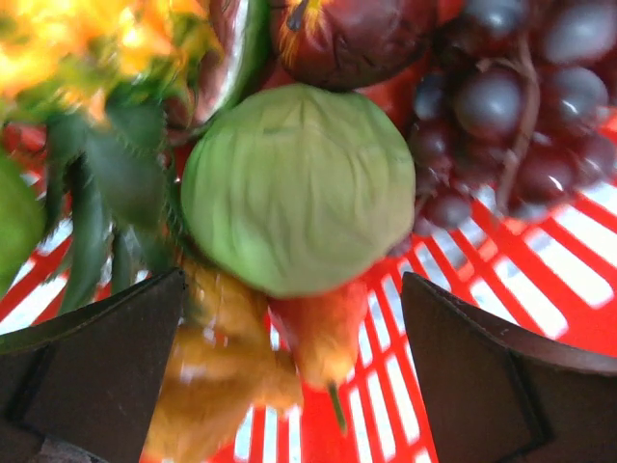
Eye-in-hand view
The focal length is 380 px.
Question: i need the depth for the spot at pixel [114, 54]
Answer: Approximately 3.9 inches.

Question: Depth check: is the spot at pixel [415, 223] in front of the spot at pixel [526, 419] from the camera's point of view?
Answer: No.

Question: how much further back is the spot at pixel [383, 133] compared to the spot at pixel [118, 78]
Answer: Approximately 1.5 inches.

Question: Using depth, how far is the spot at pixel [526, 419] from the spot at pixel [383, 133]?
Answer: Approximately 4.1 inches.

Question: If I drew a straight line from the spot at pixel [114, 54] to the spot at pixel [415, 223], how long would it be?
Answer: Approximately 6.2 inches.

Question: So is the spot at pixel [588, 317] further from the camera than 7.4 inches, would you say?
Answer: No.

